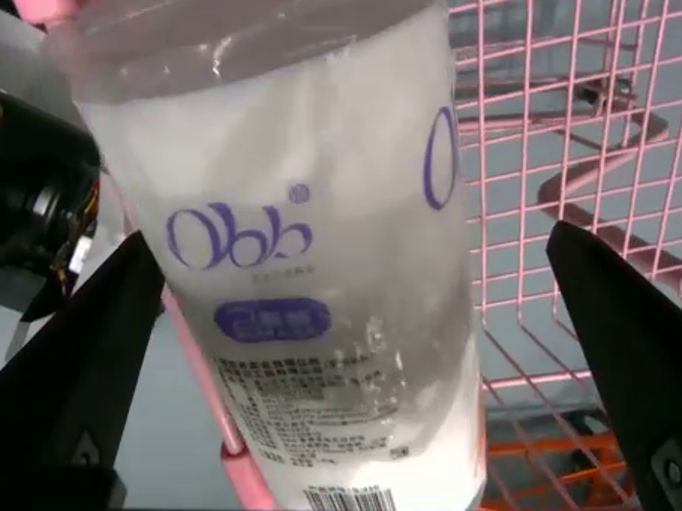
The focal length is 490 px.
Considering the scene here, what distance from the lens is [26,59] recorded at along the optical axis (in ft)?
1.662

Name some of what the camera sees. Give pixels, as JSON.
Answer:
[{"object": "cart", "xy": [634, 152]}]

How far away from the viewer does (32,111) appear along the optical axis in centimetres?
53.2

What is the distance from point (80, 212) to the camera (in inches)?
26.18

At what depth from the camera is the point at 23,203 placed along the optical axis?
0.608m

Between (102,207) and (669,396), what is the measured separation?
61.4cm

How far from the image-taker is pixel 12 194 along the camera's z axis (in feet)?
1.959

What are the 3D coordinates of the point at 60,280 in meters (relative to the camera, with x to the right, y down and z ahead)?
(-0.430, 0.039, 0.739)

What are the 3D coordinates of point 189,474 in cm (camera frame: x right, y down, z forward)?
(-40.1, 57.7, 128.7)

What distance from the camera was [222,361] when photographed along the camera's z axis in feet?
0.399

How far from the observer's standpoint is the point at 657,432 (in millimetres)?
85

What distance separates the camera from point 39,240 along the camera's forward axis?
70.9 cm
